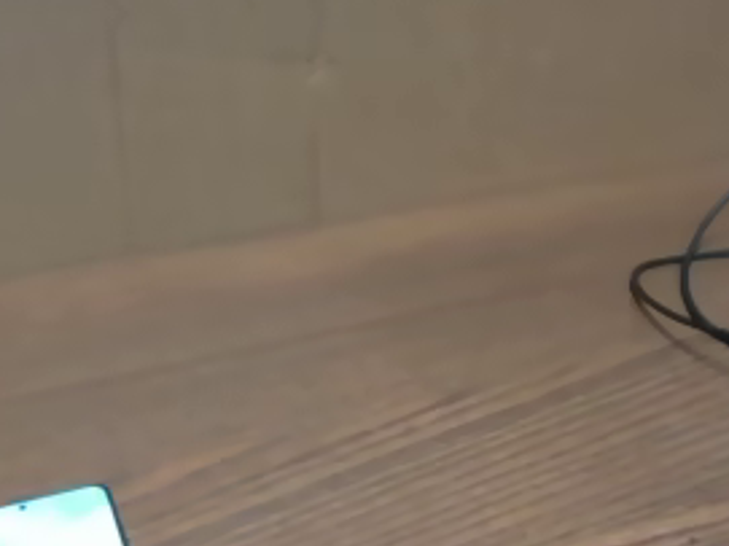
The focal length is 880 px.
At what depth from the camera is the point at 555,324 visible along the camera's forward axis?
535mm

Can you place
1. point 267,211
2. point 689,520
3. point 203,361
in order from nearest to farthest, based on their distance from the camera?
point 689,520, point 203,361, point 267,211

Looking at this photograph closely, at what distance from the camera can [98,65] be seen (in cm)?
55.1

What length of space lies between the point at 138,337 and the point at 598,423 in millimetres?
257

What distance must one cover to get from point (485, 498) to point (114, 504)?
0.529ft

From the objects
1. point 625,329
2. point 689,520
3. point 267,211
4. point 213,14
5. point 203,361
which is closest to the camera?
point 689,520

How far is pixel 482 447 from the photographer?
418mm

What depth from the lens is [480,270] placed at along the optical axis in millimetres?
601

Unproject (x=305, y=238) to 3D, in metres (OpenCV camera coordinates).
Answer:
(-0.045, -0.025, 0.644)

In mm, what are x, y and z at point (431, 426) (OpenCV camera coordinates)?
(32, 76, 432)

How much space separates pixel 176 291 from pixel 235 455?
185 millimetres

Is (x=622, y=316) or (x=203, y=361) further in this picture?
(x=622, y=316)

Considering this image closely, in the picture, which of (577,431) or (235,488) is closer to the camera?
(235,488)

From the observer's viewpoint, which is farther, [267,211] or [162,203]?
[267,211]

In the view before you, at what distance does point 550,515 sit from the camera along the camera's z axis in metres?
0.38

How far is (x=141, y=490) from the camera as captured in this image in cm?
37.7

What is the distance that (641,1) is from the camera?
73.7 cm

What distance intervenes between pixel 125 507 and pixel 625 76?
22.28 inches

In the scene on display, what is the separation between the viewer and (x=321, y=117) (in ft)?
2.10

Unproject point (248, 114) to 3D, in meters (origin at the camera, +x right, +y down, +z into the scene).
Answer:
(-0.081, -0.109, 0.611)

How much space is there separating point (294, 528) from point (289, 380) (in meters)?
0.12

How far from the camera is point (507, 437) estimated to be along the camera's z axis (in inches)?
16.75

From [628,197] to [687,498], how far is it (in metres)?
0.38
